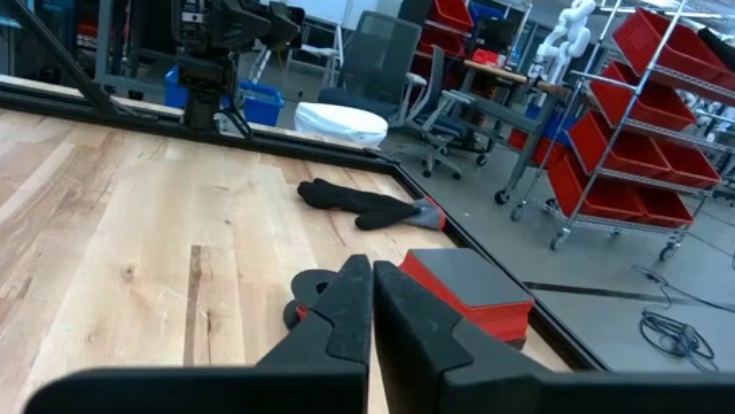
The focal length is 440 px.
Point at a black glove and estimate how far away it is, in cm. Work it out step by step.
Location: (380, 211)
Edges: (299, 193), (401, 219)
Size in pixels = √((401 - 299)² + (219 - 193)²) = 105 px
Physical size ≈ 15.1 cm
Distance = focal length × physical size / size in pixels = 440 × 15.1 / 105 = 63.3 cm
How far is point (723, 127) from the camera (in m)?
3.094
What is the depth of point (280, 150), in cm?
76.2
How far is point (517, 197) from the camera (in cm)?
355.8
